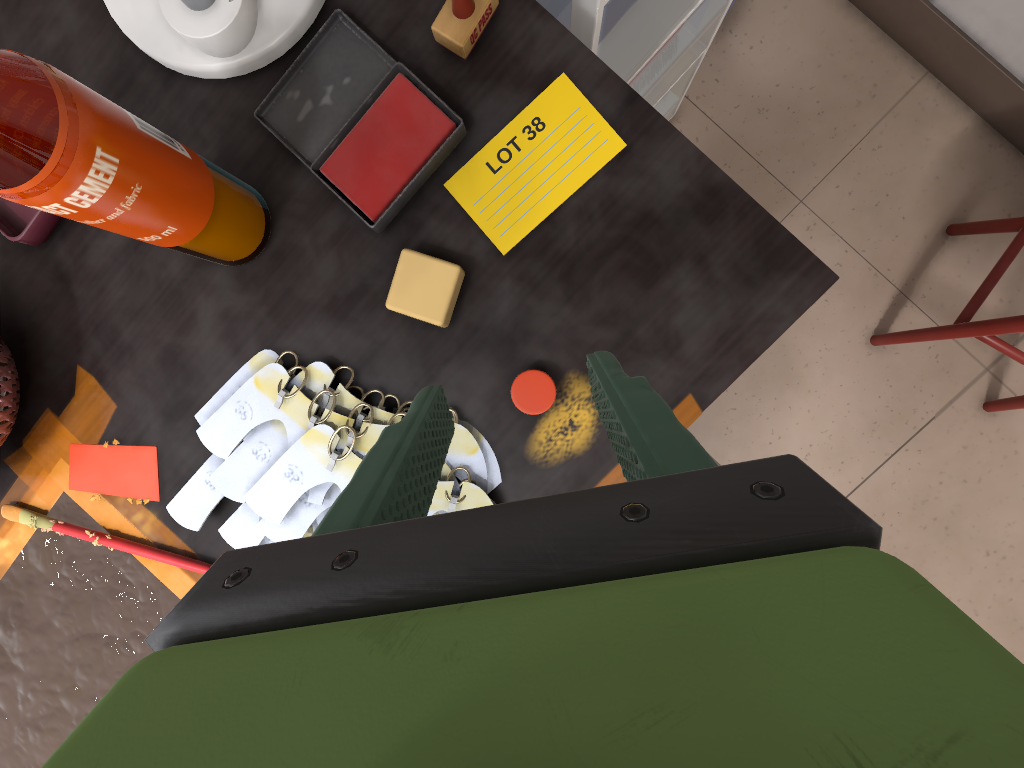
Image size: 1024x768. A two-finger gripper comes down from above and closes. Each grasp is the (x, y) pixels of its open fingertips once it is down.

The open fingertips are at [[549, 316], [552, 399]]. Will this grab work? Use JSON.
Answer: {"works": false, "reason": "finger_hits_object"}

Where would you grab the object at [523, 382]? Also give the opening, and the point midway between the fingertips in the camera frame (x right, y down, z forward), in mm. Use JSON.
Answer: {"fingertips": [[503, 373], [564, 408]], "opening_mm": 57, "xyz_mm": [18, 6, 329]}

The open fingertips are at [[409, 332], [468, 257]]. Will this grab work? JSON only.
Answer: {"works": true}

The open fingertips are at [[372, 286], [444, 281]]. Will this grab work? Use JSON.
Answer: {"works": false, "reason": "finger_hits_object"}

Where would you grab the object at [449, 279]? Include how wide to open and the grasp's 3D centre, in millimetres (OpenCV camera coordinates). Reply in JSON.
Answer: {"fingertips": [[387, 277], [470, 304]], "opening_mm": 73, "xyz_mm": [-69, -76, 331]}

